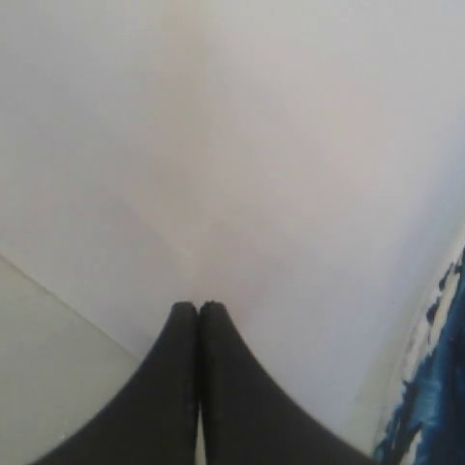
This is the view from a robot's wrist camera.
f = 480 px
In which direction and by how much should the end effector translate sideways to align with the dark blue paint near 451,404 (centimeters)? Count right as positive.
8.1

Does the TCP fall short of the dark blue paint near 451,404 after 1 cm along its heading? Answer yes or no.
Yes.

